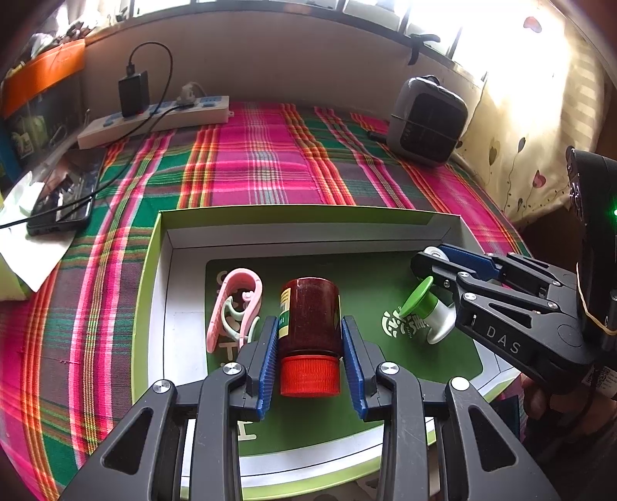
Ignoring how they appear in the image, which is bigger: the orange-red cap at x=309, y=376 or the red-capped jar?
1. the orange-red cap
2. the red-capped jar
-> 2
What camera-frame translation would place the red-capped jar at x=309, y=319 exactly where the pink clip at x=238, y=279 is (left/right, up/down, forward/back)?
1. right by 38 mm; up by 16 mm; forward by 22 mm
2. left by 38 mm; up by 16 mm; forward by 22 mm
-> 2
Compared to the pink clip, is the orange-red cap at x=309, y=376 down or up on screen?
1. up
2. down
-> 2
